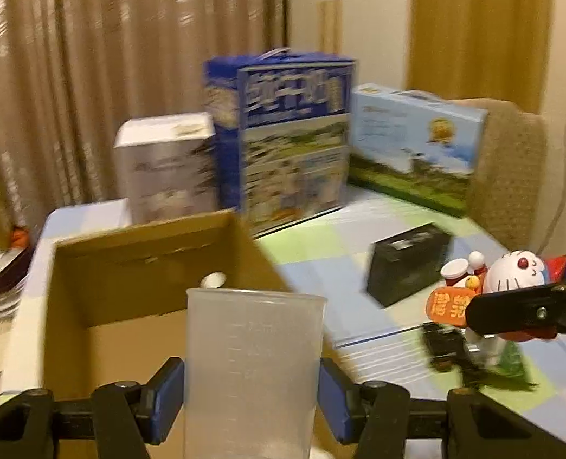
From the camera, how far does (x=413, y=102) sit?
719mm

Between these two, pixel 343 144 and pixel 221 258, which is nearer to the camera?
pixel 221 258

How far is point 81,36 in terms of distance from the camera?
4.063 feet

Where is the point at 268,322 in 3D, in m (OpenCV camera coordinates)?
(-0.005, 0.032, 0.137)

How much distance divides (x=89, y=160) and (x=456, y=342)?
1.460m

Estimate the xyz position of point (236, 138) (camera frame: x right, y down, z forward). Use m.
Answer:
(-0.064, -0.129, 0.560)

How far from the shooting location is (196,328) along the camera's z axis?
5.33 inches

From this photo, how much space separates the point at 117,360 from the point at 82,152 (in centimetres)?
128.0

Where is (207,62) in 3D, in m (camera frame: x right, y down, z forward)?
(-0.109, -0.253, 0.564)

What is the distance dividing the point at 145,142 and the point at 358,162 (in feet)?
1.493

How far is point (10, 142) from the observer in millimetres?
1335

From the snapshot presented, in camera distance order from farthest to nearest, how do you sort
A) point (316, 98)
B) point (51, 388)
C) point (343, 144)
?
point (343, 144)
point (316, 98)
point (51, 388)

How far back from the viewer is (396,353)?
454mm

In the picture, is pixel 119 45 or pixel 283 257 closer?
pixel 283 257

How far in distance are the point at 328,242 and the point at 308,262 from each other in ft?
0.226

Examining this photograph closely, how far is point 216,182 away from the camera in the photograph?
2.080 feet

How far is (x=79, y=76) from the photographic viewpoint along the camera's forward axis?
1.295 metres

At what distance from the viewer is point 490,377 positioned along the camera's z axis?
0.414 metres

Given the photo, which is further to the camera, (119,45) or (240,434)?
(119,45)

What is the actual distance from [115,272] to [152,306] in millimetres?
70

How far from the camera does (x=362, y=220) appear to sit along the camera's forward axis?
2.394 feet

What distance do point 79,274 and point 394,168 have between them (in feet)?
2.003

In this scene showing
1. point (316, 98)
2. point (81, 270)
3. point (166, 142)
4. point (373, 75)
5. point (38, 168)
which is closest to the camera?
point (81, 270)
